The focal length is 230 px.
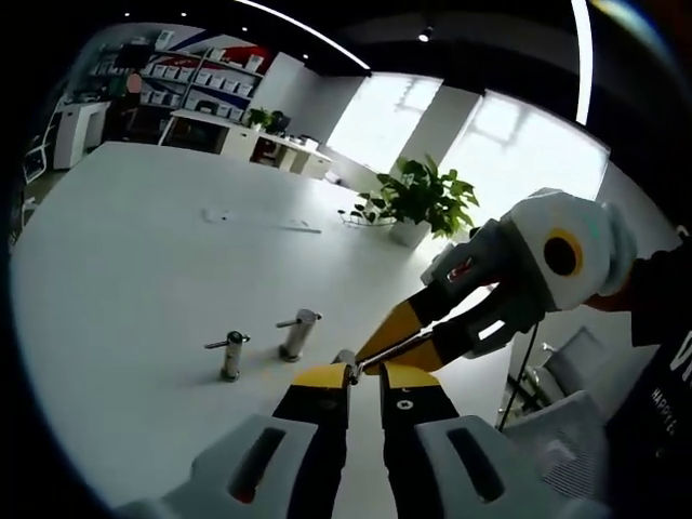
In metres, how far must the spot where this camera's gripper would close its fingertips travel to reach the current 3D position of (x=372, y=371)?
0.021

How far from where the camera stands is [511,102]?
6.139 ft

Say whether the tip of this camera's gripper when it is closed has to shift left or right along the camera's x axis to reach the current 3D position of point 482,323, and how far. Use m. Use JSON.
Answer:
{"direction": "right", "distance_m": 0.077}

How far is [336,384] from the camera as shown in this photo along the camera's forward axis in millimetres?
88

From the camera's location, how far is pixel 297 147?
2980 mm

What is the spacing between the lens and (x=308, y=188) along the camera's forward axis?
928mm

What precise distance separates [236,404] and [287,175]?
3.264ft

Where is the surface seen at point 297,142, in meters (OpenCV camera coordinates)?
(-1.053, -2.052, 3.401)

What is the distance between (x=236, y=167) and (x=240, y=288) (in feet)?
2.199

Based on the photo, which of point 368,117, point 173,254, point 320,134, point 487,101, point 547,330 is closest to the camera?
point 173,254

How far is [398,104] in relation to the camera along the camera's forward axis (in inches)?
120.92

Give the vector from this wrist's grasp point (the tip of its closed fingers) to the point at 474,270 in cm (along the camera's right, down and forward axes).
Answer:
(7.0, -5.4, 2.0)

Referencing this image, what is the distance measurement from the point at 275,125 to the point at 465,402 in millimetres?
3970

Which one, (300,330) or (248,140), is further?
(248,140)

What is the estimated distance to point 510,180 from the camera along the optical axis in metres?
2.026

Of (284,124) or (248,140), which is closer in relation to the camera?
(248,140)

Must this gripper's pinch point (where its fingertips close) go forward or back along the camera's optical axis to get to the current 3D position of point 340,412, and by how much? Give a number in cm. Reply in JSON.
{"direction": "back", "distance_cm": 4.3}

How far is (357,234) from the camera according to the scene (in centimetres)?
73.0

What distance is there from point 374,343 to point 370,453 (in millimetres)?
148

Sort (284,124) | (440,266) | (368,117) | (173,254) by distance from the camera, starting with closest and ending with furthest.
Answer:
1. (440,266)
2. (173,254)
3. (284,124)
4. (368,117)

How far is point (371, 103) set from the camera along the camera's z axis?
342.9 cm

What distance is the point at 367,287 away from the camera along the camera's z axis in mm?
467

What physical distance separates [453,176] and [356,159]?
319.5cm

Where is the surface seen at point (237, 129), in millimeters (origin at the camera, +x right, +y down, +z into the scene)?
(-1456, -1591, 2093)

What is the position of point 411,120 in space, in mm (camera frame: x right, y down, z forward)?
(776, -2162, 2931)

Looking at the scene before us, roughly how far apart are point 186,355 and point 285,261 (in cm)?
25.5
